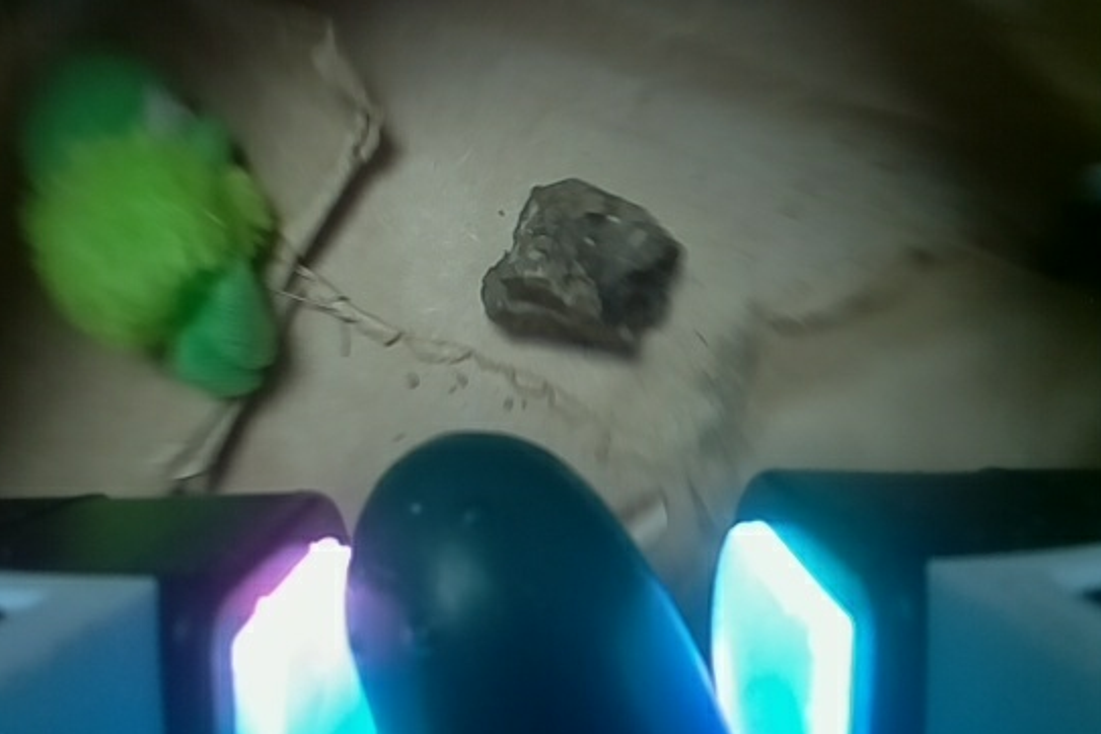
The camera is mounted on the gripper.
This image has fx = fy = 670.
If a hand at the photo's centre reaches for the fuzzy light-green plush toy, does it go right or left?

Left.

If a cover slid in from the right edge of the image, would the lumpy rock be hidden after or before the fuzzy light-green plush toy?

Before.

